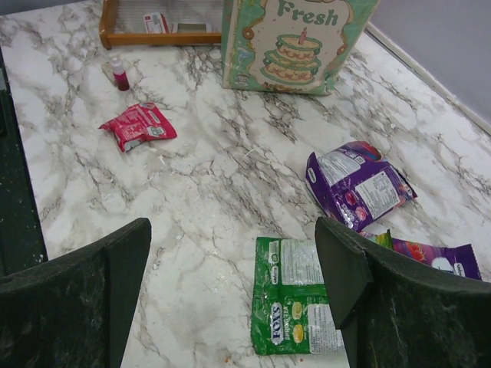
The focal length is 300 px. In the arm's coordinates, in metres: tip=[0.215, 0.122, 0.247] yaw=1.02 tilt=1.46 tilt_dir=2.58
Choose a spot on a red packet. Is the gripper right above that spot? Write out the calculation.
Red packet: pixel (142, 123)
Where the gripper would land: (224, 313)
Offset right in the picture ≈ -0.132 m
Offset up in the picture ≈ 0.270 m
Picture right, in the arm's axes = (cos(yaw), sin(yaw)) = (cos(1.02), sin(1.02)) = (0.523, 0.852)
Picture up, in the arm's axes = (-sin(yaw), cos(yaw)) = (-0.852, 0.523)
Move = offset right × picture right + offset up × picture up = -0.132 × (0.523, 0.852) + 0.270 × (-0.852, 0.523) = (-0.299, 0.029) m
New position = tip + move = (0.215, 0.122) + (-0.299, 0.029) = (-0.084, 0.151) m
Distance to move = √((-0.299)² + 0.029²) = 0.300 m
Lined up (within 0.02 m)? 0.300 ≥ 0.02, so no
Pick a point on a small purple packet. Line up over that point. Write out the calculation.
Small purple packet: pixel (354, 183)
Where the gripper would land: (224, 313)
Offset right in the picture ≈ 0.168 m
Offset up in the picture ≈ 0.151 m
Picture right, in the arm's axes = (cos(yaw), sin(yaw)) = (cos(1.02), sin(1.02)) = (0.523, 0.852)
Picture up, in the arm's axes = (-sin(yaw), cos(yaw)) = (-0.852, 0.523)
Move = offset right × picture right + offset up × picture up = 0.168 × (0.523, 0.852) + 0.151 × (-0.852, 0.523) = (-0.041, 0.222) m
New position = tip + move = (0.215, 0.122) + (-0.041, 0.222) = (0.174, 0.344) m
Distance to move = √((-0.041)² + 0.222²) = 0.226 m
Lined up already (within 0.02 m)? 0.226 ≥ 0.02, so no
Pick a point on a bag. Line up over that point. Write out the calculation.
Bag: pixel (284, 45)
Where the gripper would land: (224, 313)
Offset right in the picture ≈ 0.078 m
Offset up in the picture ≈ 0.346 m
Picture right, in the arm's axes = (cos(yaw), sin(yaw)) = (cos(1.02), sin(1.02)) = (0.523, 0.852)
Picture up, in the arm's axes = (-sin(yaw), cos(yaw)) = (-0.852, 0.523)
Move = offset right × picture right + offset up × picture up = 0.078 × (0.523, 0.852) + 0.346 × (-0.852, 0.523) = (-0.254, 0.247) m
New position = tip + move = (0.215, 0.122) + (-0.254, 0.247) = (-0.039, 0.369) m
Distance to move = √((-0.254)² + 0.247²) = 0.354 m
Lined up already (within 0.02 m)? 0.354 ≥ 0.02, so no
